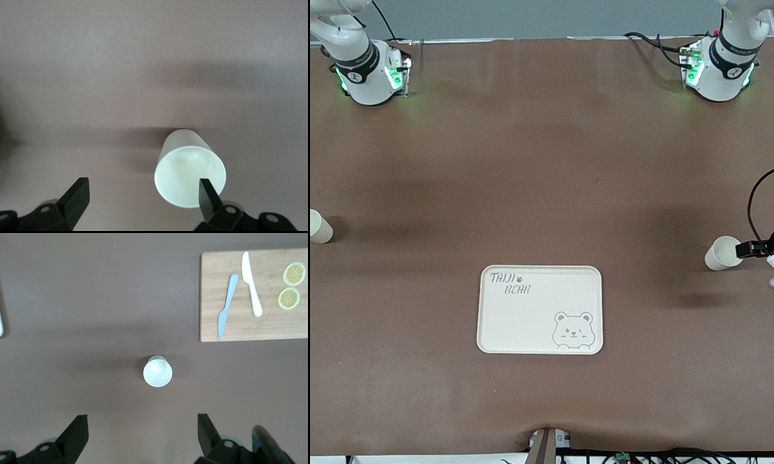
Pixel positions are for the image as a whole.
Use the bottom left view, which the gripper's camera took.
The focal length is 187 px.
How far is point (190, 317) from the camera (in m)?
0.538
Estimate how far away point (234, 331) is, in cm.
53.7
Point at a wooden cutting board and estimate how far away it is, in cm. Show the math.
Pixel: (269, 325)
Endpoints: (252, 250), (255, 340)
Apparent size = √((255 − 252)² + (340 − 250)²) = 90 px
True size ≈ 24.4 cm
Depth = focal length × true size ÷ apparent size = 187 × 24.4 ÷ 90 = 50.7 cm
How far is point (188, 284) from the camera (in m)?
0.518
